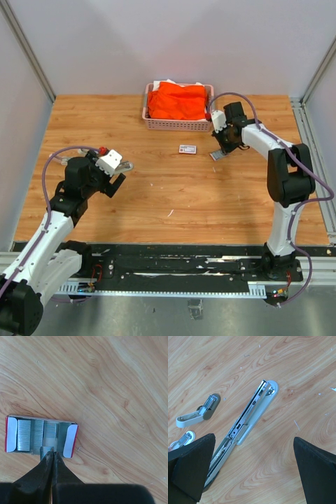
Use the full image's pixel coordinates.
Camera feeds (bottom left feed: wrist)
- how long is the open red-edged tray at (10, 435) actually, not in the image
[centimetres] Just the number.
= 7.0
